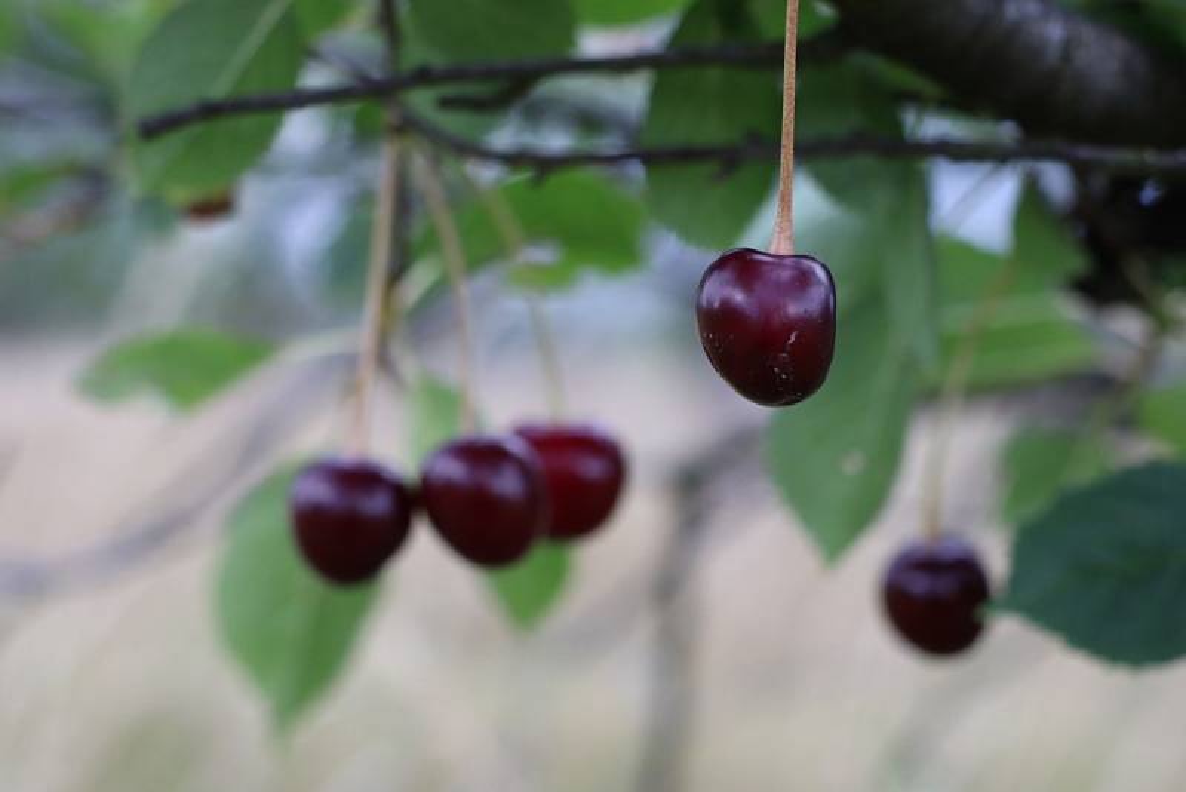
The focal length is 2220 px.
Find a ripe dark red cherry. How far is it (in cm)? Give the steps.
Location: (768, 324)
Edge pixels: (740, 248), (796, 402)
Size in the image = sqrt((796 - 740)**2 + (402 - 248)**2) = 164 px
Actual size ~ 1.9 cm
Distance = focal length * actual size / size in the image = 2220 * 1.9 / 164 = 25.7 cm
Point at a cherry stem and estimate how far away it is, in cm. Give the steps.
Location: (375, 292)
Edge pixels: (358, 453), (393, 132)
Size in the image = sqrt((393 - 358)**2 + (453 - 132)**2) = 323 px
Actual size ~ 5.5 cm
Distance = focal length * actual size / size in the image = 2220 * 5.5 / 323 = 37.8 cm
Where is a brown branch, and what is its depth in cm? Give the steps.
Location: (464, 73)
Edge pixels: (138, 126), (832, 43)
Size in the image = sqrt((832 - 138)**2 + (126 - 43)**2) = 699 px
Actual size ~ 9.9 cm
Distance = focal length * actual size / size in the image = 2220 * 9.9 / 699 = 31.4 cm
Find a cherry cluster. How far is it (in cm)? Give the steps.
Location: (458, 499)
Edge pixels: (292, 528), (624, 472)
Size in the image = sqrt((624 - 292)**2 + (528 - 472)**2) = 337 px
Actual size ~ 5.7 cm
Distance = focal length * actual size / size in the image = 2220 * 5.7 / 337 = 37.5 cm
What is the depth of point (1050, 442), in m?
0.457
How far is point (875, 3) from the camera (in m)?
0.306
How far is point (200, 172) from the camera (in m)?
0.349
